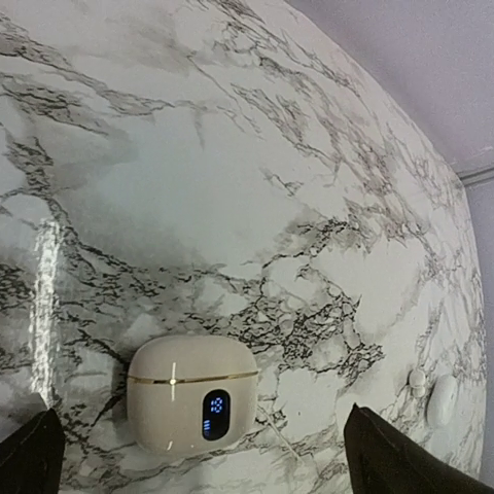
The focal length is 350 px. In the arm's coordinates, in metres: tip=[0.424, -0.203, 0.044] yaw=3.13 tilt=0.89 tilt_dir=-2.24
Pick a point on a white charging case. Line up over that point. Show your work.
White charging case: pixel (190, 383)
Where the gripper would land: (178, 425)
Offset right in the image ≈ 0.005 m
Offset up in the image ≈ 0.014 m
Image right, in the arm's axes = (cos(yaw), sin(yaw)) = (cos(3.13), sin(3.13)) = (-1.000, 0.012)
Image up, in the arm's axes = (-sin(yaw), cos(yaw)) = (-0.012, -1.000)
Move = offset right * image right + offset up * image up = 0.005 * (-1.000, 0.012) + 0.014 * (-0.012, -1.000) = (-0.005, -0.014) m
Target = tip + move = (0.424, -0.203) + (-0.005, -0.014) = (0.419, -0.217) m
Distance to move = sqrt((-0.005)^2 + (-0.014)^2) = 0.015 m
Lined up before moving (within 0.02 m)? 0.015 < 0.02, so yes
